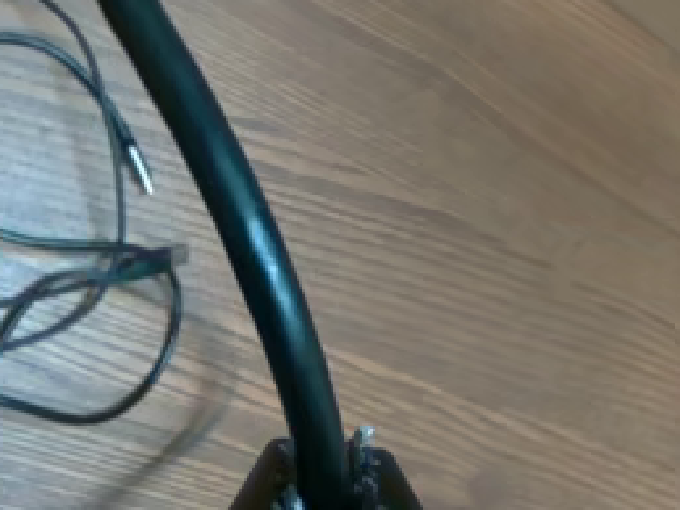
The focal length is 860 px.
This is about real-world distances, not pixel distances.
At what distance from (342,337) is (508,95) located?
0.804 ft

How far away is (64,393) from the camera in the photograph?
0.453 metres

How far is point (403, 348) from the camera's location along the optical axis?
0.586 meters

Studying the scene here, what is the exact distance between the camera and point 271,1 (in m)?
0.544

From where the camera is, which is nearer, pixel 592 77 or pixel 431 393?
pixel 431 393

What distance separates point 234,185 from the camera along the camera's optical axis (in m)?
0.092

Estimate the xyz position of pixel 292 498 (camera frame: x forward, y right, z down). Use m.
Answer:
(0.081, -0.004, 0.022)

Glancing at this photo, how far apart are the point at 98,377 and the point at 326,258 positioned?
0.537ft

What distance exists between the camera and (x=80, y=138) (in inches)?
18.33

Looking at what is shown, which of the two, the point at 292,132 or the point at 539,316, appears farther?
the point at 539,316

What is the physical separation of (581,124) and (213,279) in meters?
0.367

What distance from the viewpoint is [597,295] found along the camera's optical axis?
2.317 ft

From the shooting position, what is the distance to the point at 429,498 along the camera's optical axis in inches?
23.20

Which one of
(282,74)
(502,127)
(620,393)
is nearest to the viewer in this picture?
(282,74)

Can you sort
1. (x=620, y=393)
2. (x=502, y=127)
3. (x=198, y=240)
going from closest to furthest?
(x=198, y=240)
(x=502, y=127)
(x=620, y=393)

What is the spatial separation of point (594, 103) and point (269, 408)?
39.9 cm

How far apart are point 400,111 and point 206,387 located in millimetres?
236

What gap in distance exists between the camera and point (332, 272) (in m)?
0.556

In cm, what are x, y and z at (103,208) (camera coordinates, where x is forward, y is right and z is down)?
(47.0, -13.0, -2.6)

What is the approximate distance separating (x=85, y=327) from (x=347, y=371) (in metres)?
0.175

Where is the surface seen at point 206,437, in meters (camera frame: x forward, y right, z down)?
(0.498, -0.077, 0.103)

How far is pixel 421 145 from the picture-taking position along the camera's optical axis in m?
0.609

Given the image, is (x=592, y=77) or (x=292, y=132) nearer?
(x=292, y=132)
